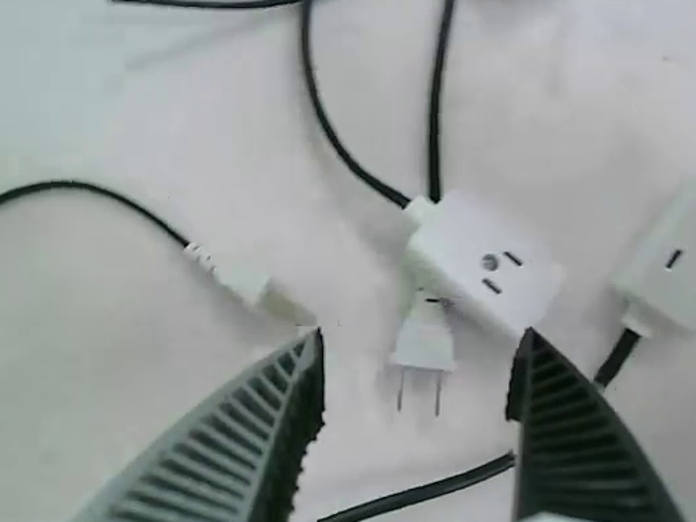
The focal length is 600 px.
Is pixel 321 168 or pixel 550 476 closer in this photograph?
pixel 550 476

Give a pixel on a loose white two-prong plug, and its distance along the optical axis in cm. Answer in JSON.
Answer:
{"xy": [421, 345], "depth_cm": 20.4}

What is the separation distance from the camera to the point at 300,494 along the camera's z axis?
216 millimetres

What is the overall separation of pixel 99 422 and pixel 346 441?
0.308 feet

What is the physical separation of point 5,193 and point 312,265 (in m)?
0.13

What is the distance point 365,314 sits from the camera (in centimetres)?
21.7

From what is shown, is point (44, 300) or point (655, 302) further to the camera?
point (44, 300)

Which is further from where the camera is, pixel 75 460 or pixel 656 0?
pixel 75 460

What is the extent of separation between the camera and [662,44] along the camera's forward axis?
0.21 meters

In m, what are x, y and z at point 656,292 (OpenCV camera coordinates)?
(0.098, 0.010, 0.189)

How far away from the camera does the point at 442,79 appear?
0.713ft

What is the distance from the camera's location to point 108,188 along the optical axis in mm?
237

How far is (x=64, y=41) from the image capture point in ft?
0.81

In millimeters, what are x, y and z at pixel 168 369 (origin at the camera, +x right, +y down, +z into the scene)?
(-67, 40, 227)

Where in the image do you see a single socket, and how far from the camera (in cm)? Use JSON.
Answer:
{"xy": [490, 262], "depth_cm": 19.3}

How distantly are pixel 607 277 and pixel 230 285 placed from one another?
0.424 ft

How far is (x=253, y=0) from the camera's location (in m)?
0.23

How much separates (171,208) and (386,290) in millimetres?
89

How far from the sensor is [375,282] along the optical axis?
21.8cm
